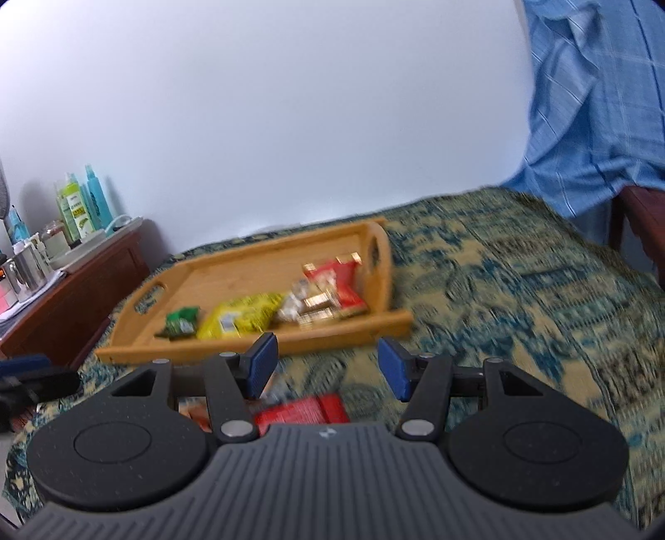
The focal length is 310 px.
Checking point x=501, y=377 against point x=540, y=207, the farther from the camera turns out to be point x=540, y=207.
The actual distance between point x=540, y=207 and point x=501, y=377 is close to 0.506m.
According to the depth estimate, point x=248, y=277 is 0.435m from the camera.
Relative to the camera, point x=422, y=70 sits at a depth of 0.539m.
